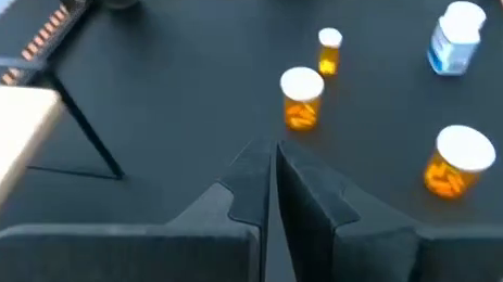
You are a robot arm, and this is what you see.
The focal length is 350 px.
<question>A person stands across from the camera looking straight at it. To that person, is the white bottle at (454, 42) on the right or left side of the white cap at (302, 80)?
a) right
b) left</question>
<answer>b)</answer>
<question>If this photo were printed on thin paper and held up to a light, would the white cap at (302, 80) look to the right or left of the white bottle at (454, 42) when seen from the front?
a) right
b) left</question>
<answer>b)</answer>
